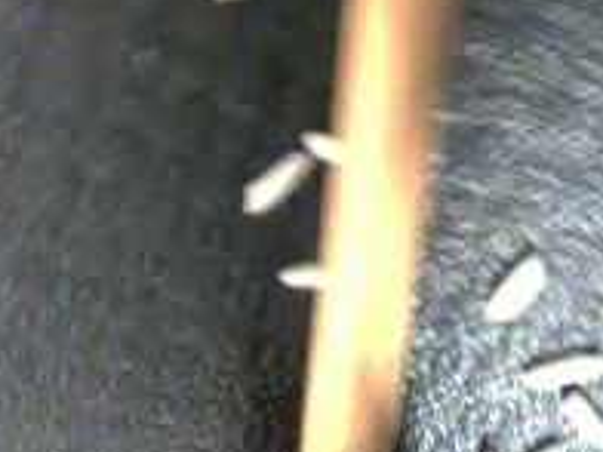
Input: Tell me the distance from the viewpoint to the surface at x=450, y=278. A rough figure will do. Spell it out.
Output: Eight centimetres.
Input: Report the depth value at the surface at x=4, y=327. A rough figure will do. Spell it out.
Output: Nine centimetres.
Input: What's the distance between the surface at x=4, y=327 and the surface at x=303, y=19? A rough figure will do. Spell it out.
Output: Four centimetres.
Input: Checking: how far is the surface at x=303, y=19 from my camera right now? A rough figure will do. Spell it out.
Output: Seven centimetres.
